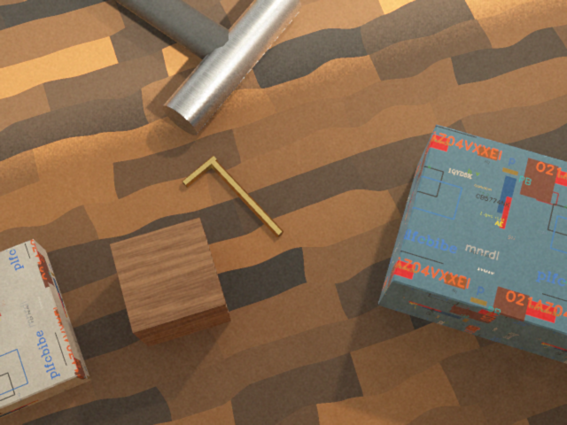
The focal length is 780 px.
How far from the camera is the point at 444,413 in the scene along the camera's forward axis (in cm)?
44.3

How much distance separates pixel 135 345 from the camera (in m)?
0.454

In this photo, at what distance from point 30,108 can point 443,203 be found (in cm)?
26.8

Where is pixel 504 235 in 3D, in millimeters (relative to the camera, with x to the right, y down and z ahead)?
(116, 12, 409)

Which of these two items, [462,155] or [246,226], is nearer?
[462,155]

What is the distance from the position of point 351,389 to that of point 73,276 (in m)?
0.177

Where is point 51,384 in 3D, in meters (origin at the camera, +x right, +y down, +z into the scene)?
(-0.125, 0.093, 0.421)

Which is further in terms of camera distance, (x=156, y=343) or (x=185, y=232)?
(x=156, y=343)

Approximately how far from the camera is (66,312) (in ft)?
1.500

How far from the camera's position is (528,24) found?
0.521 metres

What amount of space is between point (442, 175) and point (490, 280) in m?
0.061

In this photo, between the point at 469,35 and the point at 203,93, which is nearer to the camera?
the point at 203,93

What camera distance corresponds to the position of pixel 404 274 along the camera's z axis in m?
0.402

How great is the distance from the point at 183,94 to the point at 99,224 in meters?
0.094

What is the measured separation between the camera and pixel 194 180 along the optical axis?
1.582ft

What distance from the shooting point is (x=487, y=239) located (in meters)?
0.408

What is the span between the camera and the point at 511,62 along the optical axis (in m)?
0.512
